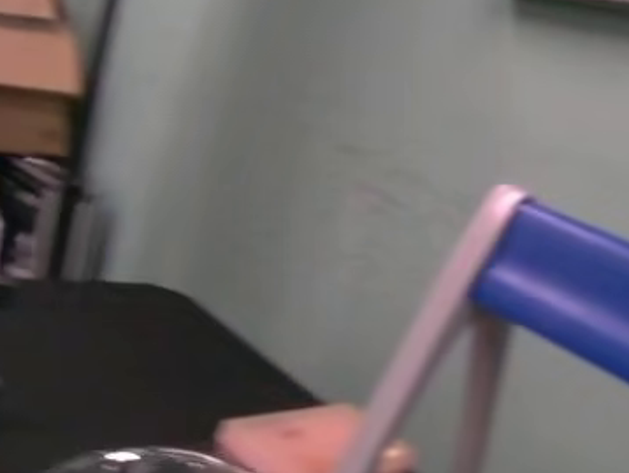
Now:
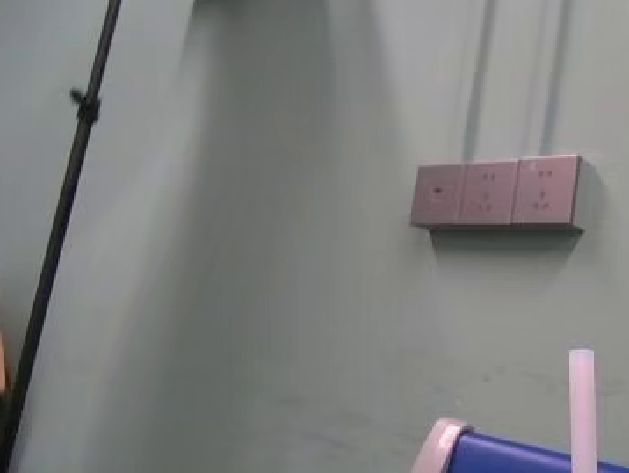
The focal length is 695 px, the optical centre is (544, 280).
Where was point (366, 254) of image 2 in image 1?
[442, 8]
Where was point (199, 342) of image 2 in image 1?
[265, 75]
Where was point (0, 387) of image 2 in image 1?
[74, 89]
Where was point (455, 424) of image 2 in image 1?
[517, 192]
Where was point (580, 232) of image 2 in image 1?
out of view
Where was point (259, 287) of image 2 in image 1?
[328, 27]
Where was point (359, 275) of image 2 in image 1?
[432, 30]
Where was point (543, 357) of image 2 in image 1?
[610, 149]
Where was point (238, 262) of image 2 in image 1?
out of view
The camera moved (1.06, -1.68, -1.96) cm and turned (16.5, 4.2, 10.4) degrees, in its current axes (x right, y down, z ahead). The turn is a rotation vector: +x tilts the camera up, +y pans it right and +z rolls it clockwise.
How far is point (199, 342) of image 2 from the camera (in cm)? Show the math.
Same point in image 1: (265, 75)
Lens distortion: small
Corrected for the turn = (265, 75) rotated by (-16.5, -4.2, -10.4) degrees = (199, 334)
Disparity in y = 334 - 342 = -8 px, too small to triangulate
Depth: about 129.3 cm
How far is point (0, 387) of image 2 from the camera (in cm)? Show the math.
Same point in image 1: (74, 89)
Lens distortion: too large to triangulate
Depth: about 155.1 cm
